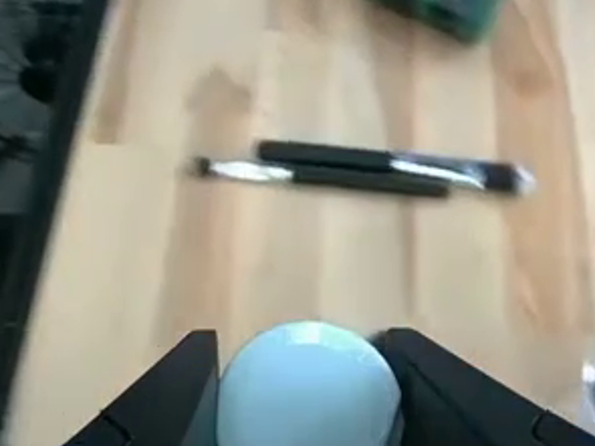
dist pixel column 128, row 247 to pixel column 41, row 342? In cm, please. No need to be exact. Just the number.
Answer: 6
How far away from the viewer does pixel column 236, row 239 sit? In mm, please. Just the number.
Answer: 336
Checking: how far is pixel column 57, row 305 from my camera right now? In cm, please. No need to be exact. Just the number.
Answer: 32
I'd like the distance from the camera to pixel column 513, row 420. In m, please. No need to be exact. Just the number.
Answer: 0.07
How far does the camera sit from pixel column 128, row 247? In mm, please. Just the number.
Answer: 333
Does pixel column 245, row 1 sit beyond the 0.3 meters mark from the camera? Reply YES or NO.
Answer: YES
